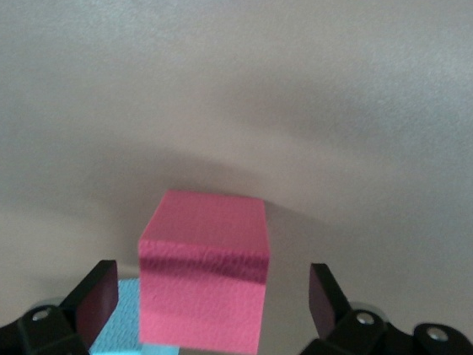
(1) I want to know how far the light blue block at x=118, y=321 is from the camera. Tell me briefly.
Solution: Around 186 mm.
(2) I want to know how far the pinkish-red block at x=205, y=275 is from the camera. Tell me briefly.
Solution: Around 150 mm.
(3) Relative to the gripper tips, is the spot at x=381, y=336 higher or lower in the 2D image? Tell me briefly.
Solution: In the 2D image, the spot at x=381, y=336 appears lower than the gripper tips.
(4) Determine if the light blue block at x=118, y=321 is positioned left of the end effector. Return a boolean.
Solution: true
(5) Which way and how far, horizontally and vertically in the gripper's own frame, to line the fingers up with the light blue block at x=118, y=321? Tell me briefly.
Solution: Go 56 mm to the left and 34 mm down.
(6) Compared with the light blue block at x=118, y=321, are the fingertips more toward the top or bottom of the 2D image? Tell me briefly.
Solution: The fingertips are closer to the top edge than the light blue block at x=118, y=321.
